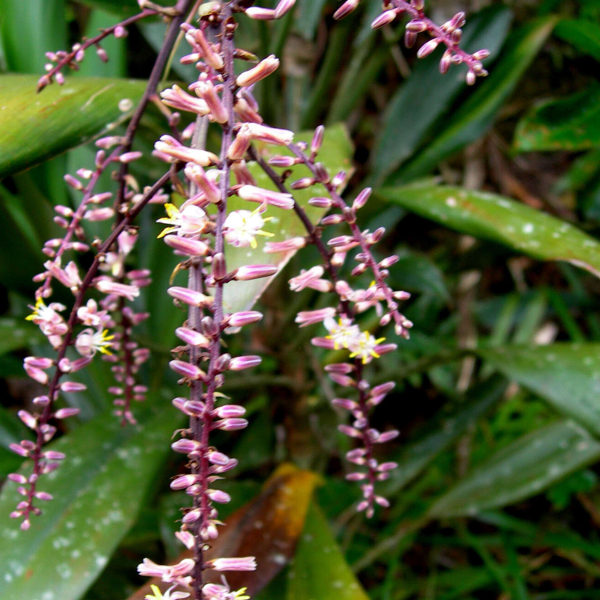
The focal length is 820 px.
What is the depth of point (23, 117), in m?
0.308
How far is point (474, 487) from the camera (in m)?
0.515
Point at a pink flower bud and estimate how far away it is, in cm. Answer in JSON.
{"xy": [265, 196], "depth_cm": 23.6}
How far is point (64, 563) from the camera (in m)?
0.351
